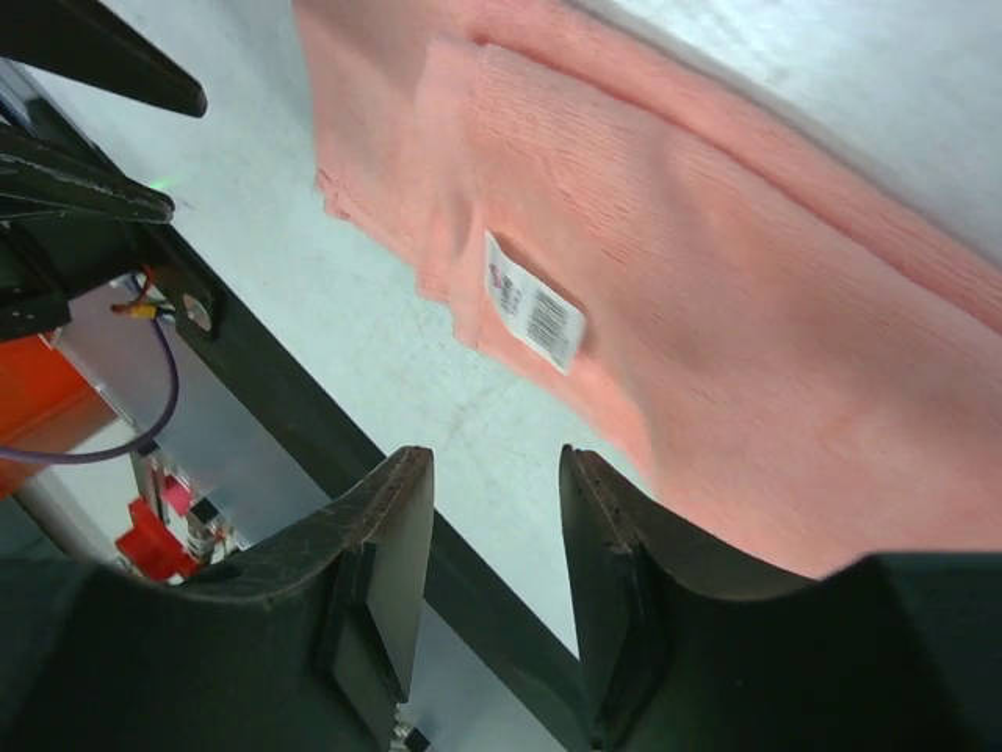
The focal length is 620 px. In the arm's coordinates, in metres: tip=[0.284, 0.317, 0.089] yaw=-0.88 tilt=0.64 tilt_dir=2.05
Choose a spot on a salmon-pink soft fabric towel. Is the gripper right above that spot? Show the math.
Salmon-pink soft fabric towel: at (791, 353)
Going straight down, the gripper lands at: (618, 316)
Offset right in the picture ≈ 0.050 m
Offset up in the picture ≈ 0.010 m, ignoring height (the point only appears below the landing spot because of the viewpoint)
Picture right, in the arm's axes = (cos(yaw), sin(yaw)) = (cos(-0.88), sin(-0.88)) = (0.637, -0.771)
Picture up, in the arm's axes = (-sin(yaw), cos(yaw)) = (0.771, 0.637)
Move = offset right × picture right + offset up × picture up = 0.050 × (0.637, -0.771) + 0.010 × (0.771, 0.637) = (0.040, -0.032) m
New position = tip + move = (0.284, 0.317) + (0.040, -0.032) = (0.324, 0.285) m
Distance to move = √(0.040² + (-0.032)²) = 0.051 m
Lined up (within 0.02 m)? 0.051 ≥ 0.02, so no
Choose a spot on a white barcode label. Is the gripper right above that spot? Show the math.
White barcode label: at (537, 317)
Going straight down, the gripper lands at: (618, 316)
Offset right in the picture ≈ -0.028 m
Offset up in the picture ≈ -0.012 m
Picture right, in the arm's axes = (cos(yaw), sin(yaw)) = (cos(-0.88), sin(-0.88)) = (0.637, -0.771)
Picture up, in the arm's axes = (-sin(yaw), cos(yaw)) = (0.771, 0.637)
Move = offset right × picture right + offset up × picture up = -0.028 × (0.637, -0.771) + (-0.012) × (0.771, 0.637) = (-0.027, 0.014) m
New position = tip + move = (0.284, 0.317) + (-0.027, 0.014) = (0.257, 0.331) m
Distance to move = √((-0.027)² + 0.014²) = 0.030 m
Lined up (within 0.02 m)? 0.030 ≥ 0.02, so no
